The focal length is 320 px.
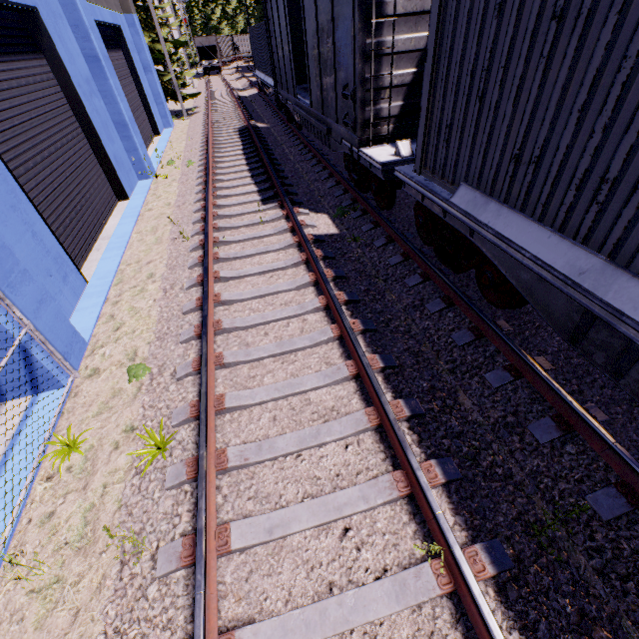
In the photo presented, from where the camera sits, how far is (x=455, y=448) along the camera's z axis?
356cm

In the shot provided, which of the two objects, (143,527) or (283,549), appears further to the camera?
(143,527)

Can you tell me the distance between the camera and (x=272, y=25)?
42.5 feet

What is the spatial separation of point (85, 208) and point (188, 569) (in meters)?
8.82

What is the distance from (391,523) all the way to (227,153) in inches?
577

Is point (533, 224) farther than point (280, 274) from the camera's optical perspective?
No

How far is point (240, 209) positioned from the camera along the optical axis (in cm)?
902

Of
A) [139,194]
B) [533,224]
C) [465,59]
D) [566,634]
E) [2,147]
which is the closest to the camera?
[566,634]

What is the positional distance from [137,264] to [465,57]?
723 cm

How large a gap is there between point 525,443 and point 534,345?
1.52 metres

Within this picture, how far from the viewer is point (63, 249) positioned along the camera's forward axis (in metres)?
6.27

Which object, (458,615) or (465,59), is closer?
(458,615)

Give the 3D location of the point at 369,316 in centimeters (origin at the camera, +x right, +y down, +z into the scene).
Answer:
(83, -6, 527)

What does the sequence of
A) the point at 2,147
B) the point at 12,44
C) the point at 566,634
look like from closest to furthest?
the point at 566,634, the point at 2,147, the point at 12,44

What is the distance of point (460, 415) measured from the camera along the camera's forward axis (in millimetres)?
3906

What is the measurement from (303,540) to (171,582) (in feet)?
3.98

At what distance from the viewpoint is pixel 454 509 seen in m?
3.09

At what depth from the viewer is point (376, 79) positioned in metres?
6.37

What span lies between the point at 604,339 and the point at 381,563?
9.66 feet

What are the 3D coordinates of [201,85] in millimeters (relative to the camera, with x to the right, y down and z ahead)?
(-13794, -27297, 37250)

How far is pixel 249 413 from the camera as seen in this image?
4.09 m

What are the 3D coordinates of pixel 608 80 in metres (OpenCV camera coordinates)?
(2.38, -1.97, 2.63)

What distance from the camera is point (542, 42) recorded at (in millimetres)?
3070
